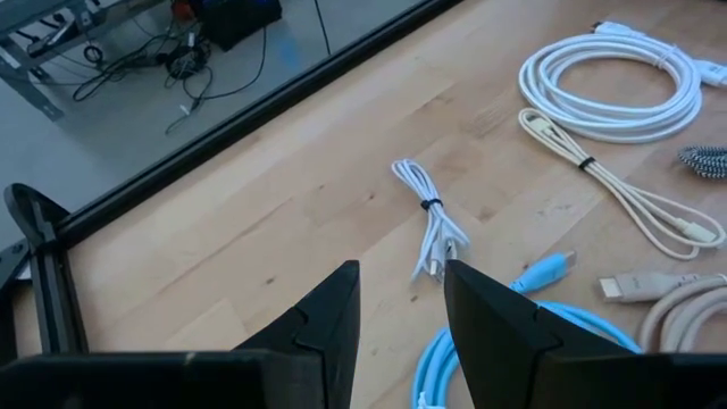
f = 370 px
is the plug near (632,288) left of the jaws
[1] Yes [2] No
Answer: [2] No
From the tips of the fingers, how far forward along the approach axis is the plug near (632,288)?
[1] 4.3 inches [2] 2.7 inches
Answer: [1] 4.3 inches
image from the wrist: is it up or down to get on the plug near (632,288)
[1] up [2] down
Answer: [2] down
